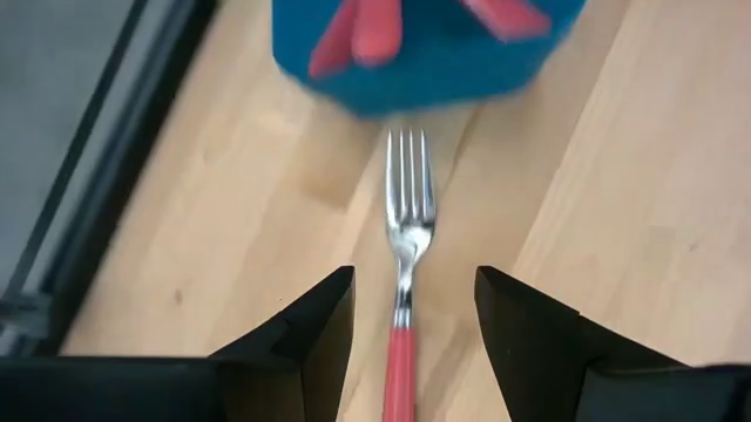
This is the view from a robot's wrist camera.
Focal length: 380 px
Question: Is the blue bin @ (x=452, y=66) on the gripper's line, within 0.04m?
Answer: No

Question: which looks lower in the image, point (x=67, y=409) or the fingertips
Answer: Point (x=67, y=409)

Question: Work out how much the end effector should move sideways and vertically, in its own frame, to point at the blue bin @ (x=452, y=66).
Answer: Right: 2cm, up: 6cm

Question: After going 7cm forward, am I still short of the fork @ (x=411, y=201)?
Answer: Yes

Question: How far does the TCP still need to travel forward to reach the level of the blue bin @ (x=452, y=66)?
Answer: 6cm

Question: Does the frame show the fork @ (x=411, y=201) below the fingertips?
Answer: No

